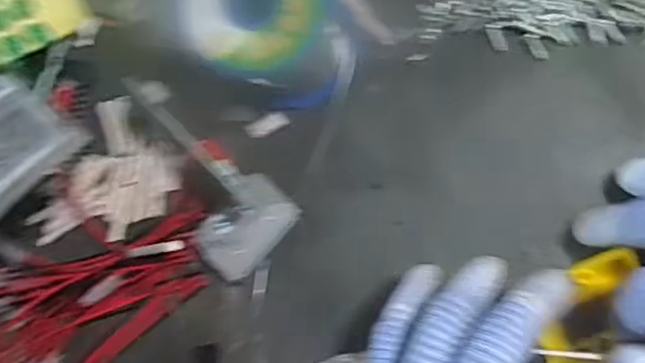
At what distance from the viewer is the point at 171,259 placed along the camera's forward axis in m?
0.331

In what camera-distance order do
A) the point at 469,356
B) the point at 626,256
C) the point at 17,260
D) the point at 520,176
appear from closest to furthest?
1. the point at 469,356
2. the point at 626,256
3. the point at 520,176
4. the point at 17,260

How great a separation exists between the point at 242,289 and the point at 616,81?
0.207 m

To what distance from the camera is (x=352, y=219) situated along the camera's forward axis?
30.6cm

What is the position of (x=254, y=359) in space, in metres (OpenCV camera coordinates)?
(-0.031, 0.086, 0.309)

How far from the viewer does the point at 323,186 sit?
31.1cm

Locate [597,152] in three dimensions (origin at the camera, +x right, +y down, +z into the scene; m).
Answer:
(0.130, -0.014, 0.276)

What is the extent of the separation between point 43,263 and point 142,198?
0.218 feet

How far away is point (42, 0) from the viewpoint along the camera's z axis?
31.1 cm

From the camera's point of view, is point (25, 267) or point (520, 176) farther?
point (25, 267)

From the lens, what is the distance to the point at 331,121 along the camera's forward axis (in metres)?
0.317

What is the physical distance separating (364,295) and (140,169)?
136 mm

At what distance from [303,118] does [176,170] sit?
0.235ft

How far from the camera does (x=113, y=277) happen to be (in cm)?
33.4

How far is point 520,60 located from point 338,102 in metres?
0.093

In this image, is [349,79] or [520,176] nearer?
[520,176]

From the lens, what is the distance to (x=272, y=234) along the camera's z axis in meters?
0.302

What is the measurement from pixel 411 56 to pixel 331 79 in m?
0.042

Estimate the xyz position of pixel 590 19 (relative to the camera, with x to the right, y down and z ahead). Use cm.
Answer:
(13.1, -7.9, 28.7)

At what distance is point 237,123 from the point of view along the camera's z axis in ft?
1.085

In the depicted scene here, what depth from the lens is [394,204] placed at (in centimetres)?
30.3

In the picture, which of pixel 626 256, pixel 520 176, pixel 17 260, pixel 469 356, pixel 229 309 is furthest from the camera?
pixel 17 260

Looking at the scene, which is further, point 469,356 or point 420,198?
point 420,198
